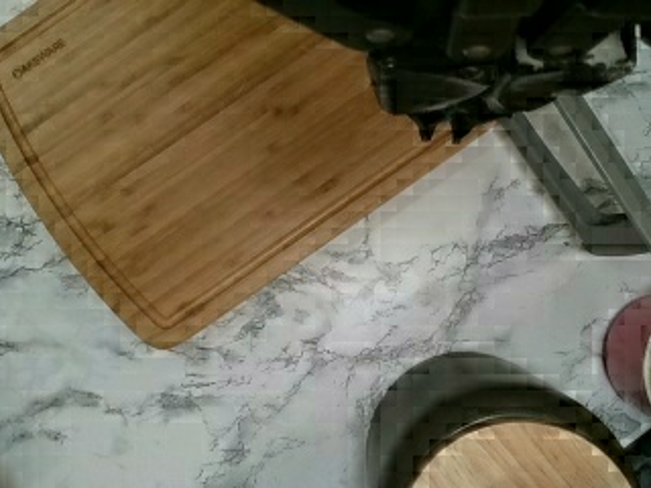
What's the z-distance of pixel <222, 232> from the camera?
[A] 0.206m [B] 0.503m [C] 0.322m [D] 0.132m
Answer: B
Is the steel bar handle seen at <609, 173> less than 0.2m away from where the picture was taken?
[A] No [B] Yes
Answer: A
Pixel <647, 383> is how far from the camera?
[A] 0.423m [B] 0.241m
Answer: A
What distance separates pixel <546, 379> from the camera?
[A] 0.263m [B] 0.511m [C] 0.135m
Answer: B
What's the range from the camera to pixel <623, 222>?
[A] 0.268m [B] 0.779m [C] 0.457m
Answer: C
Tell me how far into the scene pixel <418, 334> sits, measured from the camera.
[A] 0.515m [B] 1.012m
Answer: A
Find the real distance, not the image one, between the steel bar handle seen at <609, 173> and pixel <418, 334>.
[A] 0.368m [B] 0.713m [C] 1.379m [D] 0.190m
Answer: D
How far away from the viewer does pixel <619, 212> sit?
[A] 0.289m [B] 0.502m
Answer: B
